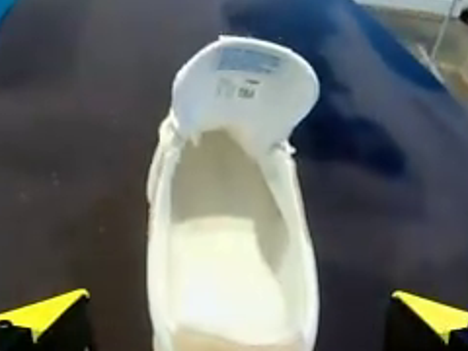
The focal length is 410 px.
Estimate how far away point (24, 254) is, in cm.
27.3
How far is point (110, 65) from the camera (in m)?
0.48
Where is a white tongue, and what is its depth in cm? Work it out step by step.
Position in the image: (250, 88)
Edges: (175, 75), (309, 110)
Apparent span = sqrt((309 - 175)^2 + (110 - 75)^2) = 138 px
Actual span ≈ 7.1 cm
Depth = focal length * actual span / apparent span = 410 * 7.1 / 138 = 21.1 cm
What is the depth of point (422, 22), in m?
2.82
